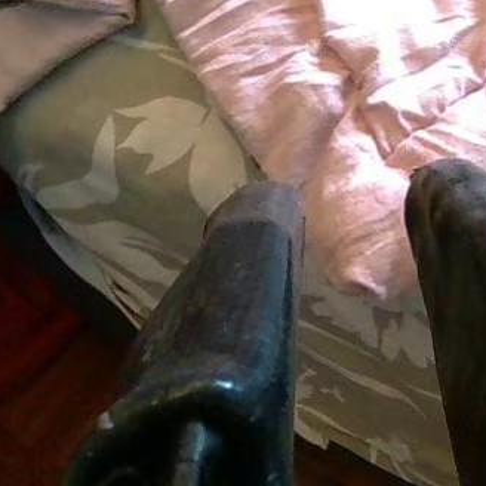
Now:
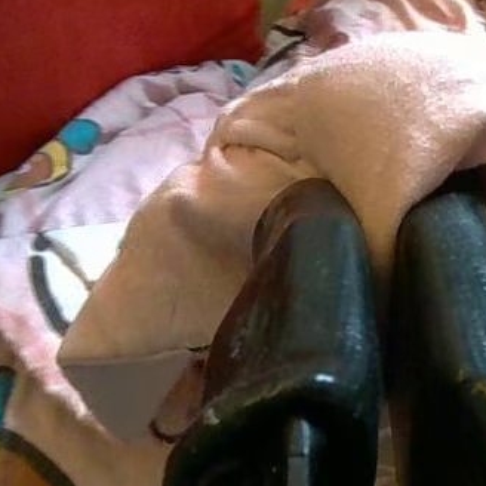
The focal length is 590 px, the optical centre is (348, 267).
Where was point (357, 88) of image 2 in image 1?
moved
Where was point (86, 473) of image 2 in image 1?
out of view
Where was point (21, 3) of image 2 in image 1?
out of view
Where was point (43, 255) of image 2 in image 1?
out of view
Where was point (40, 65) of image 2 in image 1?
out of view
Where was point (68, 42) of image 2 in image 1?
out of view
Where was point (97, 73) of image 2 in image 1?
out of view
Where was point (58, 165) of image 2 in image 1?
out of view
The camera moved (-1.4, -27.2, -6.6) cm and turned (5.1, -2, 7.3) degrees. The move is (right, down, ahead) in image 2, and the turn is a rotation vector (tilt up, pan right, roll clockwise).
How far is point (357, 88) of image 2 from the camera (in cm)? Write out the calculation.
Same point in image 1: it moved, so can't triangulate
Depth: about 8.3 cm
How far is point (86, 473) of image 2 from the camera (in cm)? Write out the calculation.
Same point in image 1: out of view, so can't triangulate
Depth: about 32.3 cm
